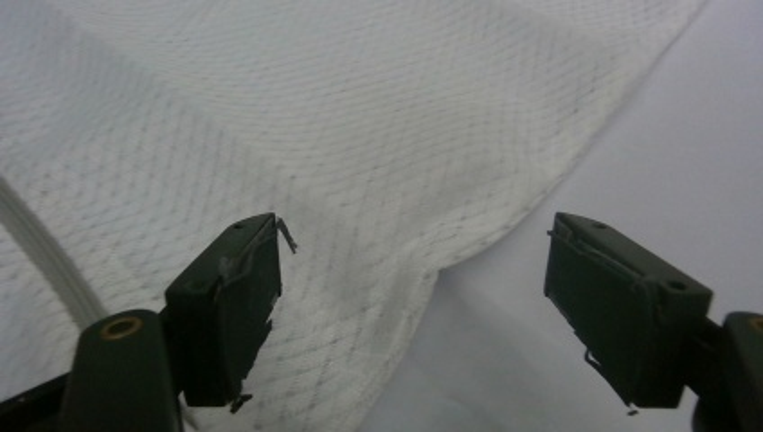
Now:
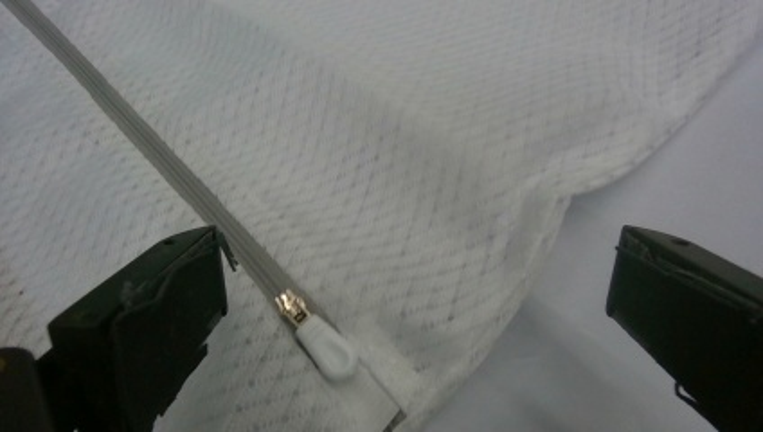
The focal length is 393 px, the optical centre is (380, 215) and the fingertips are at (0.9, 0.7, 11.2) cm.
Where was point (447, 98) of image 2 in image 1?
[330, 152]
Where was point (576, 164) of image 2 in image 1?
[452, 229]
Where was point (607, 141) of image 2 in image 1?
[485, 203]
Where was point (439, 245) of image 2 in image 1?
[312, 317]
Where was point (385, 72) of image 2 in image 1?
[272, 120]
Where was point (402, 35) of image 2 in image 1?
[300, 75]
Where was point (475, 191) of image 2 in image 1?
[350, 260]
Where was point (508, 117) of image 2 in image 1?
[386, 180]
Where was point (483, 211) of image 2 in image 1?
[356, 281]
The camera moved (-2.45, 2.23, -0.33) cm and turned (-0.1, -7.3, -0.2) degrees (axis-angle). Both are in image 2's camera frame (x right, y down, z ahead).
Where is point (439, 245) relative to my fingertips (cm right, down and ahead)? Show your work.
Match in image 1: (312, 317)
Lens distortion: small
Corrected for the turn = (312, 317) rotated by (0.1, 7.3, 0.2) degrees = (362, 315)
Disparity in x = 362 - 439 = -77 px
Pixels from centre = 362 - 380 = -18 px
Depth = (focal length * move right - pixels from centre * move ahead) / disparity = (393 * (-2.45) - (-18) * (-0.33)) / (-77) = (-962.85 - 5.94) / (-77) = -968.79 / (-77) = 12.6 cm
Right of the camera = (x - centre x) * depth / focal length = (439 - 380) * 12.6 / 393 = 1.9 cm
Down from the camera = (y - centre y) * depth / focal length = (245 - 215) * 12.6 / 393 = 1.0 cm
Offset = (right, down, depth) - fingertips = (1.9, 1.0, 12.6) - (0.9, 0.7, 11.2) = (1.0, 0.3, 1.4) cm
If I closed now, would that point be between the fingertips? maybe
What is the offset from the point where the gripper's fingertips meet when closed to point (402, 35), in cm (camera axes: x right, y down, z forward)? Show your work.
Match in image 1: (300, 75)
Lens distortion: small
Corrected for the turn = (300, 75) rotated by (0.1, 7.3, 0.2) degrees = (352, 76)
Disparity in x = 352 - 402 = -50 px
Pixels from centre = 352 - 380 = -28 px
Depth = (focal length * move right - pixels from centre * move ahead) / disparity = (393 * (-2.45) - (-28) * (-0.33)) / (-50) = (-962.85 - 9.24) / (-50) = -972.09 / (-50) = 19.4 cm
Right of the camera = (x - centre x) * depth / focal length = (402 - 380) * 19.4 / 393 = 1.1 cm
Down from the camera = (y - centre y) * depth / focal length = (35 - 215) * 19.4 / 393 = -8.9 cm
Offset = (right, down, depth) - fingertips = (1.1, -8.9, 19.4) - (0.9, 0.7, 11.2) = (0.2, -9.6, 8.2) cm
If I closed now, would that point be between the fingertips? no
